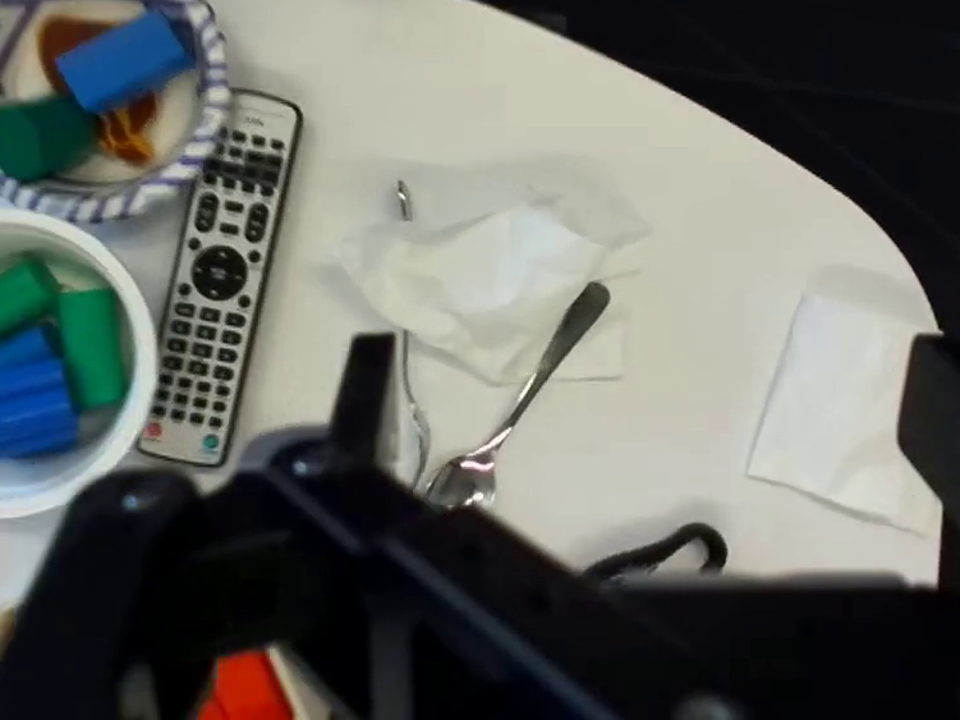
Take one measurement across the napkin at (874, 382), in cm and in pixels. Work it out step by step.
Real span ≈ 11.6 cm
Edge pixels: (838, 506), (894, 316)
Span in the image = sqrt((894 - 838)^2 + (506 - 316)^2) = 198 px
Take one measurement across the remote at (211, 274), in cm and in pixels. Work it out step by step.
Real span ≈ 4.9 cm
Edge pixels: (174, 267), (263, 286)
Span in the image = sqrt((263 - 174)^2 + (286 - 267)^2) = 91 px
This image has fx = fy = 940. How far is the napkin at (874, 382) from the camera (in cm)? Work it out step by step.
Depth = focal length * real span / span in the image = 940 * 11.6 / 198 = 55.1 cm
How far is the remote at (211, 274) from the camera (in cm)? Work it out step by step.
Depth = focal length * real span / span in the image = 940 * 4.9 / 91 = 50.6 cm
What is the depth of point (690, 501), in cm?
54.6
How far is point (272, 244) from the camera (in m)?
0.516
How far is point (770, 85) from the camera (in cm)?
130.0
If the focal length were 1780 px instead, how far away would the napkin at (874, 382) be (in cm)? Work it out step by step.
Depth = focal length * real span / span in the image = 1780 * 11.6 / 198 = 104.3 cm
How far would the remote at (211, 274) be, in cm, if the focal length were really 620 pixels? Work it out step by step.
Depth = focal length * real span / span in the image = 620 * 4.9 / 91 = 33.4 cm
